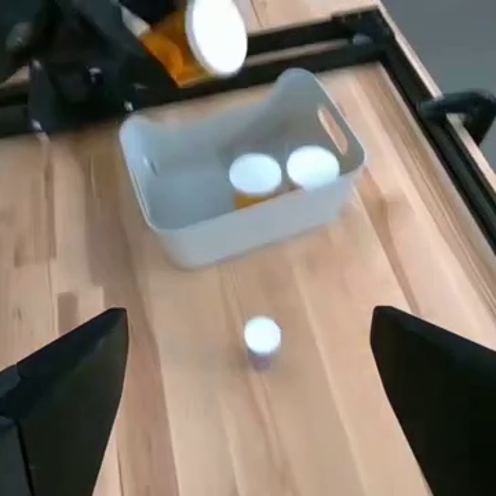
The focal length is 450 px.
- the white rectangular plastic bin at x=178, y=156 left-right offset from the jaws: 4.7 cm to the left
- end effector to the white rectangular plastic bin axial: 36.2 cm
